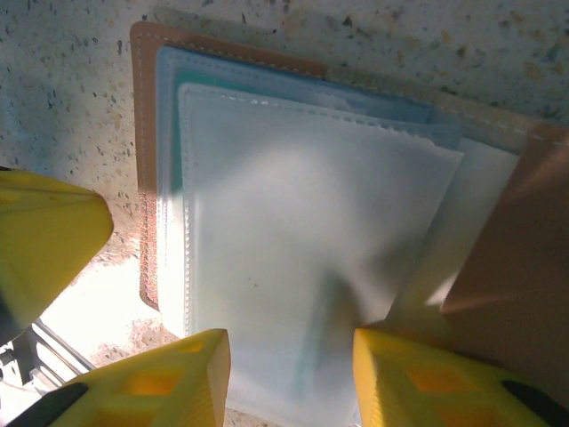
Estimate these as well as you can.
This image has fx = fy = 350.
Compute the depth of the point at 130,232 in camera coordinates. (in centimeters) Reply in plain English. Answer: That's 14.3 cm.
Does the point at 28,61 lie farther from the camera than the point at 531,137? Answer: Yes.
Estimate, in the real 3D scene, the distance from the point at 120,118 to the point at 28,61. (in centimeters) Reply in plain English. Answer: Looks like 5.3 cm.
